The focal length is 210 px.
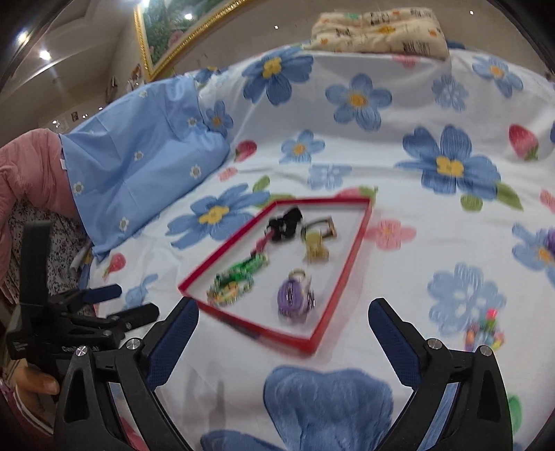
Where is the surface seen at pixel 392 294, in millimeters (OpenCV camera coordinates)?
(121, 62, 207)

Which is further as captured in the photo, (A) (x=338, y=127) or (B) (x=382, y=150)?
(A) (x=338, y=127)

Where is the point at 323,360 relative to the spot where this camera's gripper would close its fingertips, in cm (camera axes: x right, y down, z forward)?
(3.6, 7.3, 3.7)

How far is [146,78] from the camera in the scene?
1132 mm

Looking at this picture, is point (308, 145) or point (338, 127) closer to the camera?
point (338, 127)

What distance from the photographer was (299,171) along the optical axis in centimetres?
53.6

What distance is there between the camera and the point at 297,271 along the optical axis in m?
0.28

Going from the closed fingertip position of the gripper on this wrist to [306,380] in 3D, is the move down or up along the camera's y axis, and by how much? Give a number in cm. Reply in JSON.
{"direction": "down", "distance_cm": 6.6}

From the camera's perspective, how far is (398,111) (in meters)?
0.42

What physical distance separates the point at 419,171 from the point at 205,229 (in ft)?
1.61

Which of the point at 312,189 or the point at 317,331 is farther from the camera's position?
the point at 312,189

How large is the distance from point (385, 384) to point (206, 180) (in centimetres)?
76.8

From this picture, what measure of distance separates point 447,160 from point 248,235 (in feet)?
1.62

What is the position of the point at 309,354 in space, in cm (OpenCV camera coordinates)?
(2.5, 10.7, 17.5)

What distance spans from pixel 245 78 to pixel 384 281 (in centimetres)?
74.2

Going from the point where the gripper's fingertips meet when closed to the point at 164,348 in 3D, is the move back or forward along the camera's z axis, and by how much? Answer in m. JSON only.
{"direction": "back", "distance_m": 0.059}

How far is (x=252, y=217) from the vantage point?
45.3 centimetres

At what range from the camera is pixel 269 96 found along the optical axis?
0.57 meters

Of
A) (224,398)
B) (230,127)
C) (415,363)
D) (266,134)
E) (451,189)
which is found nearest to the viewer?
(415,363)

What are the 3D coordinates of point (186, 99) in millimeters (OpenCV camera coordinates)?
(-426, -620, 736)

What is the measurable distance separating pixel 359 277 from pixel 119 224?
2.257ft

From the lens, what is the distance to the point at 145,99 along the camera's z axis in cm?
65.2

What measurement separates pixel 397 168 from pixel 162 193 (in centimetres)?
68.8

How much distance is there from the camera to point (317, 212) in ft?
1.33

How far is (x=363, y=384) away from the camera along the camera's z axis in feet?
0.39

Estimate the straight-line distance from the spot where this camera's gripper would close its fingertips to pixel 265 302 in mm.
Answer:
132

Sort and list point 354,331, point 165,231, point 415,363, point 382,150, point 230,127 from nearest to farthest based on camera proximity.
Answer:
point 415,363 → point 354,331 → point 382,150 → point 165,231 → point 230,127
